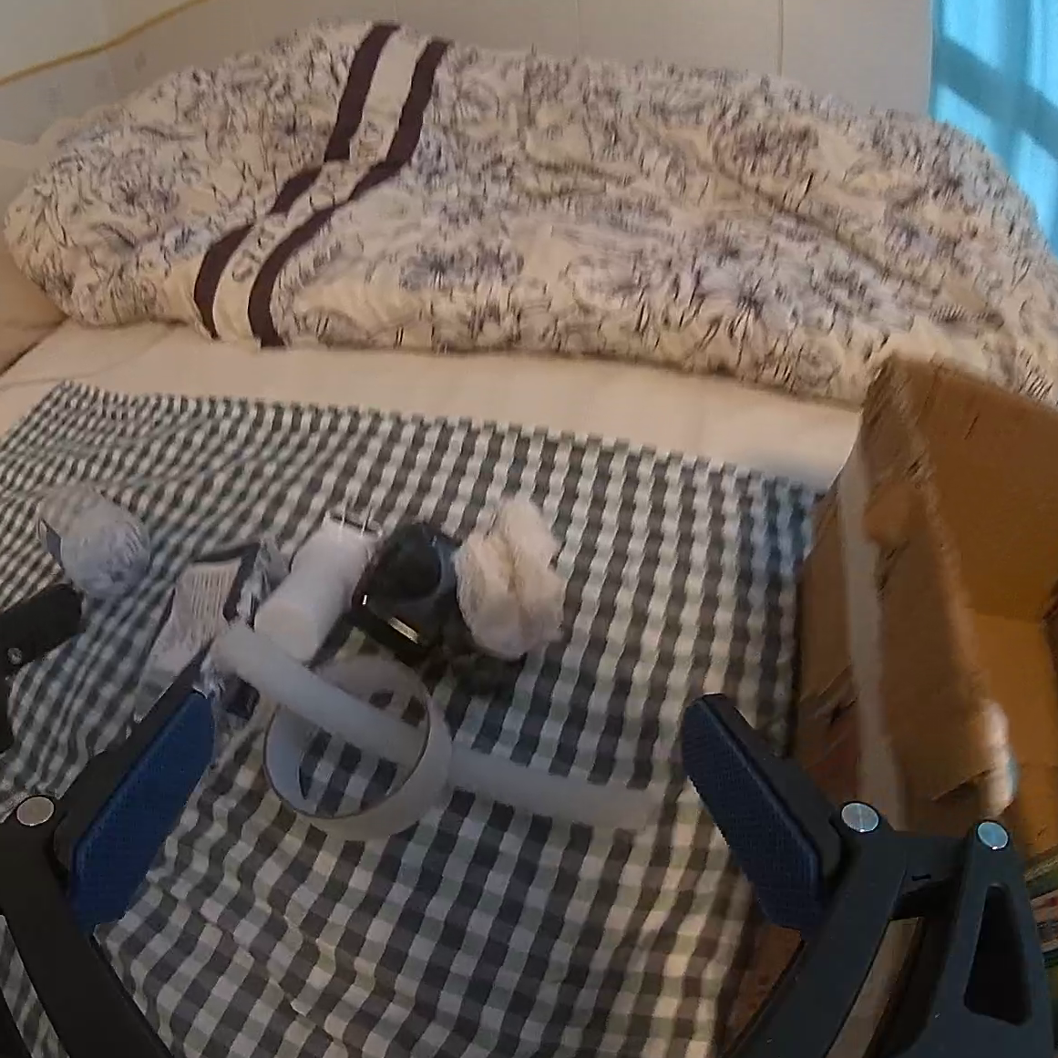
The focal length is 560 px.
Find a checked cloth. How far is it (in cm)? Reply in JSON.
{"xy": [542, 877], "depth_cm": 20.2}
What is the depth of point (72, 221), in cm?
62.1
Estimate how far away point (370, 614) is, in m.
0.28
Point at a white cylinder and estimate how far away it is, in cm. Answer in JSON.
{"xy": [323, 594], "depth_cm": 26.8}
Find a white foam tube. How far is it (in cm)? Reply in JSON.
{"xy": [360, 713], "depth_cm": 24.4}
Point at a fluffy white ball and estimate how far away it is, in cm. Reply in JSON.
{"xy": [515, 594], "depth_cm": 25.1}
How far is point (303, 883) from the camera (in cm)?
20.6
